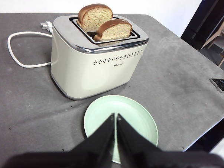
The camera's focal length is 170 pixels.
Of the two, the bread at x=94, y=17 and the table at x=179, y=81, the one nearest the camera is the bread.
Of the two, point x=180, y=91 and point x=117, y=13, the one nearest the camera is point x=180, y=91.
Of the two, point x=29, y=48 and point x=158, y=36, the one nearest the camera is point x=29, y=48.
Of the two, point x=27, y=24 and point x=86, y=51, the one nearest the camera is point x=86, y=51.
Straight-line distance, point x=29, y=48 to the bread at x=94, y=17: 286 mm.
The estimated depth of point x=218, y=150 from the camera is 486 mm.
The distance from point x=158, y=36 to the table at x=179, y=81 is 378 mm.
